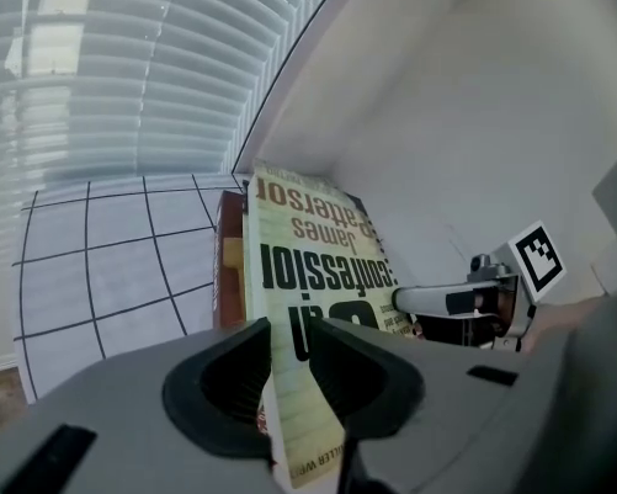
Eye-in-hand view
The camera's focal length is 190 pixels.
1. Is the distance from the camera to pixel (320, 118) smaller than the distance from the camera to pixel (175, 110)?
no
2. What is the distance between the camera and pixel (254, 292)? Use cm. Tell me briefly.
I'd estimate 12.0cm.
3. What's the as-the-crow-flies distance from pixel (347, 160) to pixel (254, 292)? Use cm. Tell me briefly.
Roughly 45.9cm in a straight line.
4. In terms of depth, which comes first from the camera: pixel (248, 327) or pixel (347, 160)? Tell me briefly.
Pixel (248, 327) sits closer.
5. For the log: distance between pixel (320, 118) and pixel (193, 349)? Use cm. Tell me briefly.
Looks like 38.1cm.
6. closest to cam between pixel (248, 105) and pixel (193, 349)? Tell me briefly.
That would be pixel (193, 349).
